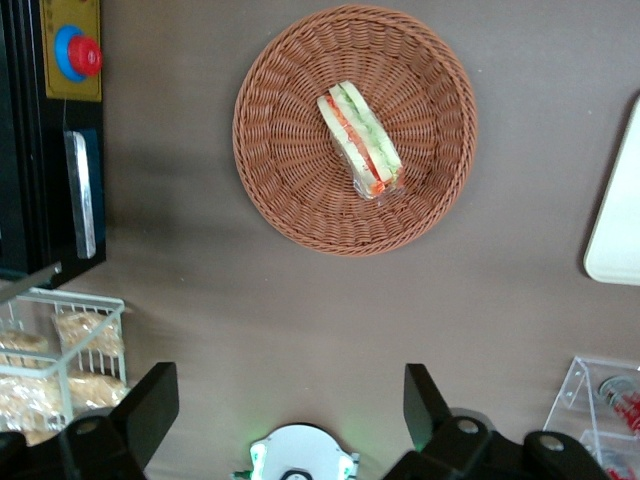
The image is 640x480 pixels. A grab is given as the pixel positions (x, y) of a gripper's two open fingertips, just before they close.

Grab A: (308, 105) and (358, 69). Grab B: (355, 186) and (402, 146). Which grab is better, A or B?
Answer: B

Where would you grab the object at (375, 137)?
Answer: [[343, 166], [400, 138]]

